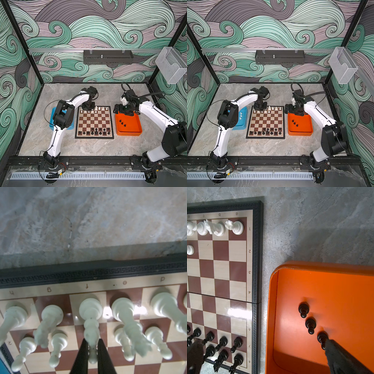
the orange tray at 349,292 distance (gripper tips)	14.3 cm
